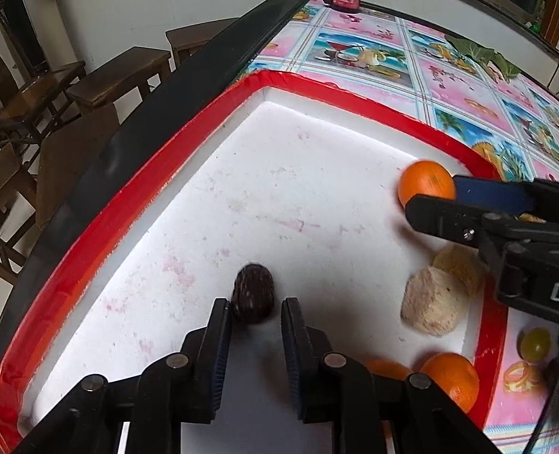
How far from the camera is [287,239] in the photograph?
151 millimetres

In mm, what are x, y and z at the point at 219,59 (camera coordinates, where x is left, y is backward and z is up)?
(63, -268, 186)

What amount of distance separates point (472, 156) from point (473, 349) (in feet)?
0.442

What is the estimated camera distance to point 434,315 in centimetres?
11.0

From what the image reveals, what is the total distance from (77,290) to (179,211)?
74mm

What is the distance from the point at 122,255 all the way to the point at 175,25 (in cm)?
152.5

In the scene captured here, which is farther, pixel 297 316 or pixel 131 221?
pixel 131 221

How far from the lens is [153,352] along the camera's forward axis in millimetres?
114

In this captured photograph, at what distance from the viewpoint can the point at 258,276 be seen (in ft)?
0.402

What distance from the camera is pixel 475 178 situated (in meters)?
0.140

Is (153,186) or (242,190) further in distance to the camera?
(242,190)

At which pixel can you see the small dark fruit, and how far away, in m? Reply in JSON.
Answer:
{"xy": [253, 293], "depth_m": 0.117}

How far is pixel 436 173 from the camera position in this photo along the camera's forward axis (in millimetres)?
144

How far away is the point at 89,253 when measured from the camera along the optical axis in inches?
4.57

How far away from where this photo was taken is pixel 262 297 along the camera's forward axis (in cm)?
11.8

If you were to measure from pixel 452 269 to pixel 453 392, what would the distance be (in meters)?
0.063

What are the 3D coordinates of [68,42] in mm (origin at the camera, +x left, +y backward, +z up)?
(1223, -1061, 1127)

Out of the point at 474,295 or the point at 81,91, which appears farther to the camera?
the point at 81,91
